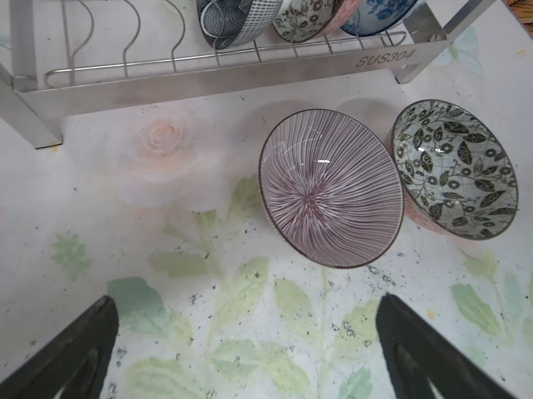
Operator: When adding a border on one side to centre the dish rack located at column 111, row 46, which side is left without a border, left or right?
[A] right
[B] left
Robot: A
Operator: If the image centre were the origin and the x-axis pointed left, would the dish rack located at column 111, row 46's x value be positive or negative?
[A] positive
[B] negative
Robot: A
